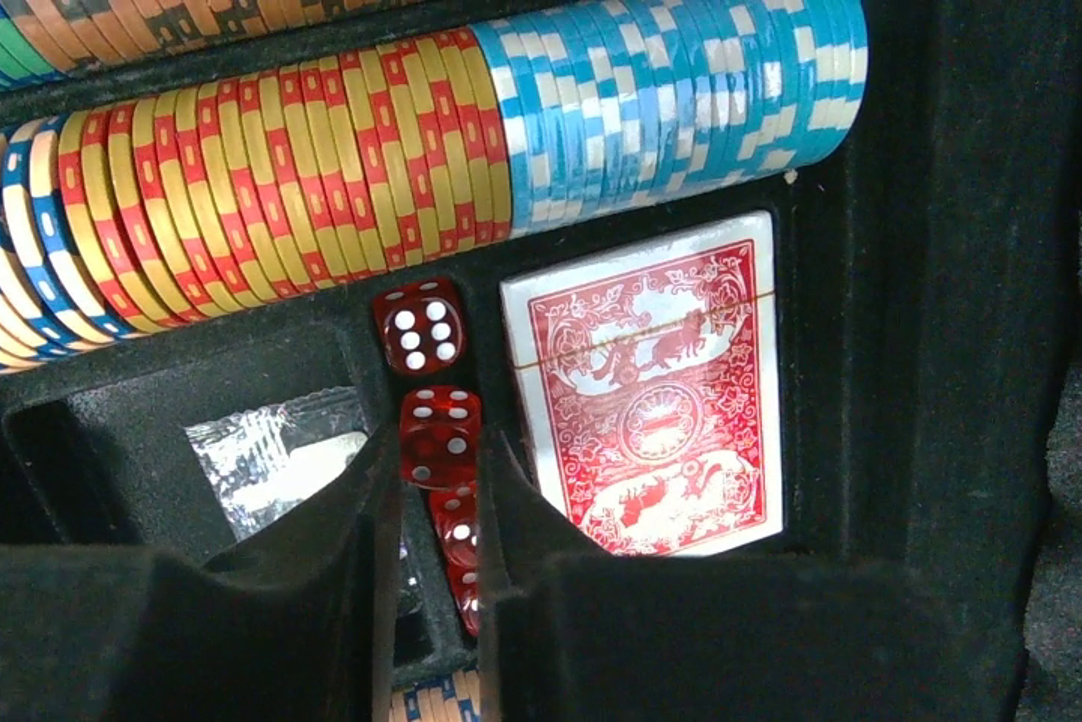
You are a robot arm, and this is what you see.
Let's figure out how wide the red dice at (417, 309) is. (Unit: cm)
roughly 1.8 centimeters
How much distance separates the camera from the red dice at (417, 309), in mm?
roughly 138 millimeters
